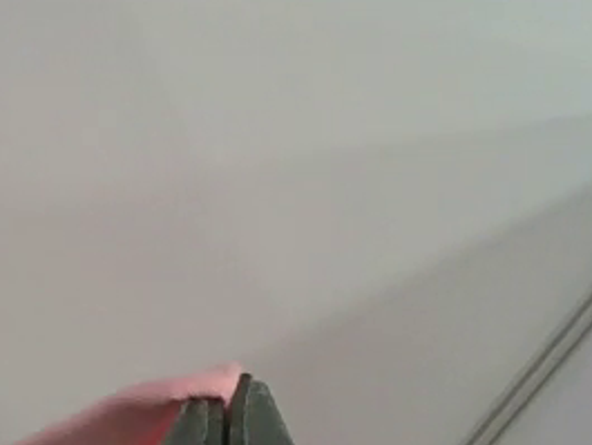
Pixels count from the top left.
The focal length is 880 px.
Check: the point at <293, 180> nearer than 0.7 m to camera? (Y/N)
N.

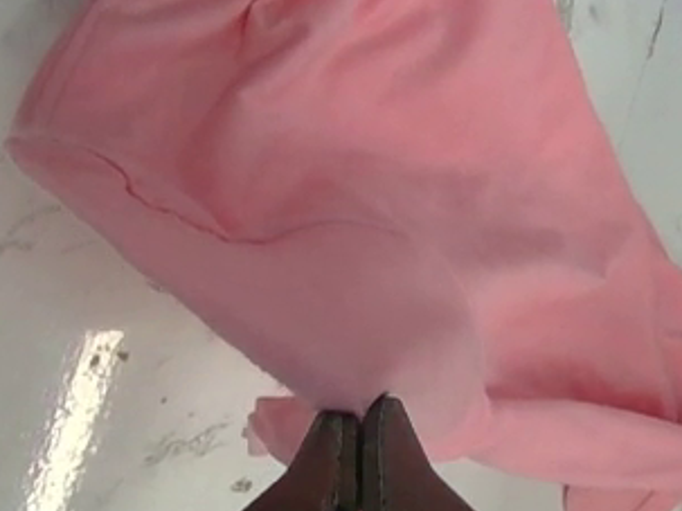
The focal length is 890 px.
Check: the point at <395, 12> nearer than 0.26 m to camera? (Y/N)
N.

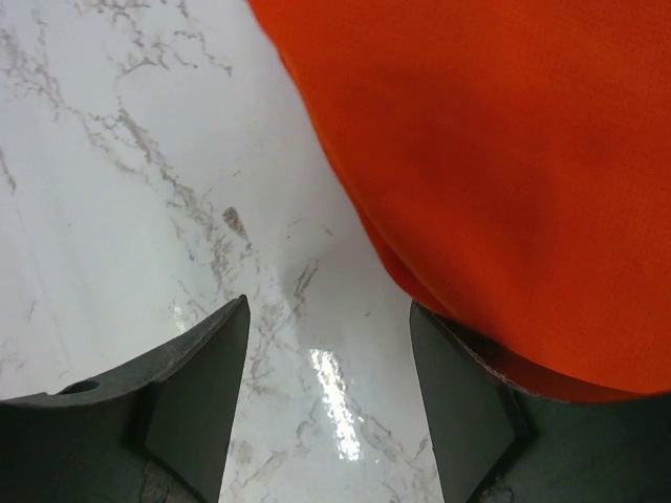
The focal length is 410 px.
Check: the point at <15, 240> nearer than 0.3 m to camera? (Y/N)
Y.

